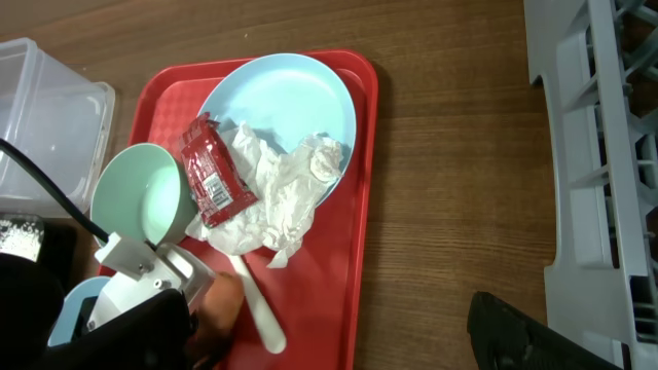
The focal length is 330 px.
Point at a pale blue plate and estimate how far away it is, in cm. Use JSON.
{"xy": [284, 94], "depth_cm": 35.7}
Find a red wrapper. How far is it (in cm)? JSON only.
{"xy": [224, 195], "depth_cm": 31.0}
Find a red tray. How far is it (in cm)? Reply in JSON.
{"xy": [312, 289], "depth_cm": 30.2}
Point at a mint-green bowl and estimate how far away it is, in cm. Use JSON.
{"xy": [142, 204], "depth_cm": 38.5}
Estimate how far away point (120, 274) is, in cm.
22.5
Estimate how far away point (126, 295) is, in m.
0.218
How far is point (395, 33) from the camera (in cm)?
34.0
